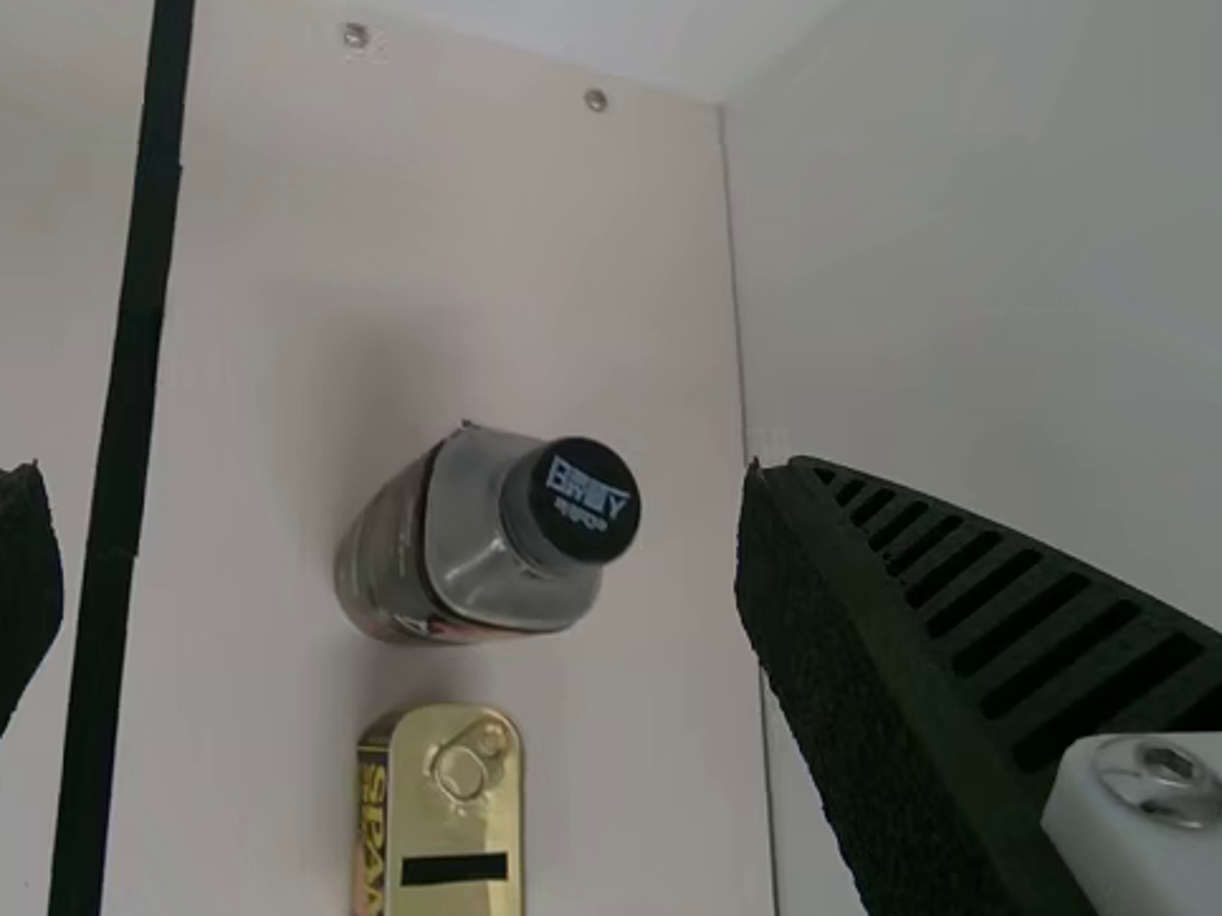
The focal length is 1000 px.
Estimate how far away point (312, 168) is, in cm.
47.5
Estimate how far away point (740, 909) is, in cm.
45.6
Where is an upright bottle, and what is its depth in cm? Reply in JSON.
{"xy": [484, 537], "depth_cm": 30.7}
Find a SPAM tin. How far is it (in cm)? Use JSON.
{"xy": [451, 846], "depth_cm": 36.8}
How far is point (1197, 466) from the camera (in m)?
0.314
